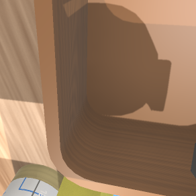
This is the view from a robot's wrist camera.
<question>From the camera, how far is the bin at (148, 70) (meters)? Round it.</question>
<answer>approximately 0.13 m</answer>
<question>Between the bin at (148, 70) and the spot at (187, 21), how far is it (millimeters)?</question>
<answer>approximately 32 mm</answer>
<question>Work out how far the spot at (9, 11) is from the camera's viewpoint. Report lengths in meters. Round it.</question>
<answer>approximately 0.13 m</answer>
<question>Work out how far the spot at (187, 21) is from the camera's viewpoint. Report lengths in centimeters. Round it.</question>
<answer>approximately 11 cm</answer>
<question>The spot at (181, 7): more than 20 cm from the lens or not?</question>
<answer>no</answer>
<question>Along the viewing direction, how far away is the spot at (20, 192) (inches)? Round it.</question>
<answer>approximately 7 in</answer>
